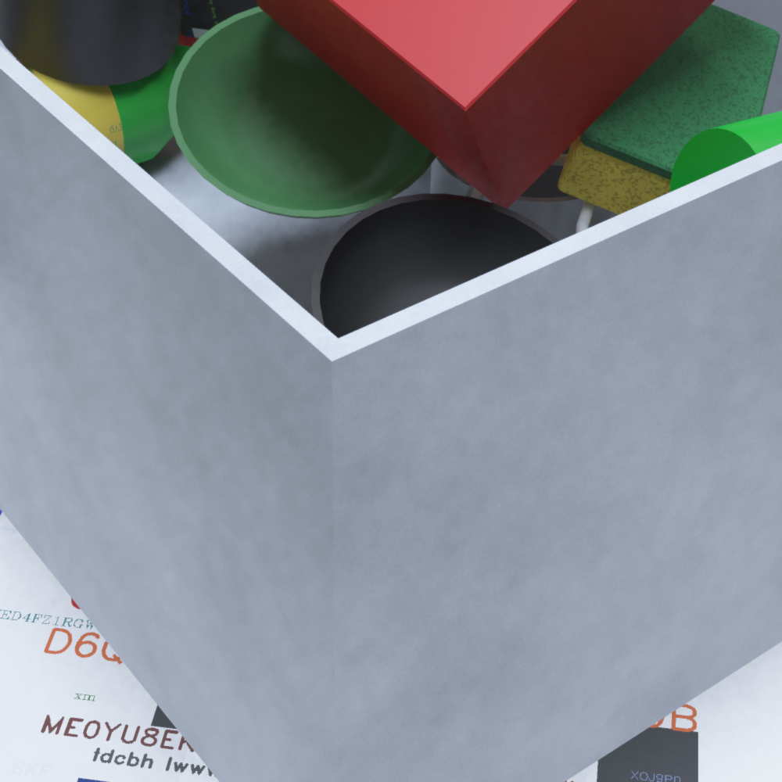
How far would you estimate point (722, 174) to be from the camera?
1.364 feet

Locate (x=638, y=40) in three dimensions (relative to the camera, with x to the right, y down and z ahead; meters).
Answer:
(0.091, -0.129, 0.605)

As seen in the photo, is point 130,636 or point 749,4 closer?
point 130,636

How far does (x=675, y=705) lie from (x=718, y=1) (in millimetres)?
364

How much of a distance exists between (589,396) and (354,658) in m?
0.091

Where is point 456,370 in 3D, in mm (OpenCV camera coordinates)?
(15, -5, 384)

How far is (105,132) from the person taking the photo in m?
0.769

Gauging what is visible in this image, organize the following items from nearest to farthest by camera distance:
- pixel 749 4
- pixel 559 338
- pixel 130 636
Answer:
pixel 559 338 < pixel 130 636 < pixel 749 4

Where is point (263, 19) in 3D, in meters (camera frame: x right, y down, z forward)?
(-0.053, -0.154, 0.682)

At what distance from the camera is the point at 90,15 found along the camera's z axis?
726 millimetres

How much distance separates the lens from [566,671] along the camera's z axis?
0.499 metres

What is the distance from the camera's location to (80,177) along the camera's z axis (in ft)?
1.424

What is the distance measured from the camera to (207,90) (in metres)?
0.671

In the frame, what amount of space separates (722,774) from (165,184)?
412 millimetres

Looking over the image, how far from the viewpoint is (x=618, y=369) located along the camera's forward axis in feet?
1.401

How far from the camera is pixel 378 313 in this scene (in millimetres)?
607

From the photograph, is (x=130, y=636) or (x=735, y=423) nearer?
(x=735, y=423)

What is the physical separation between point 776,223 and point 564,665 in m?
0.149

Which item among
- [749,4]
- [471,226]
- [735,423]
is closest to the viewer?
[735,423]

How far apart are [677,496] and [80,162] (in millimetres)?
196

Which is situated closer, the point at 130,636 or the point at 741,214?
the point at 741,214

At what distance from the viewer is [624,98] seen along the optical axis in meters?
0.638

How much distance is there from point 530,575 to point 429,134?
0.717ft
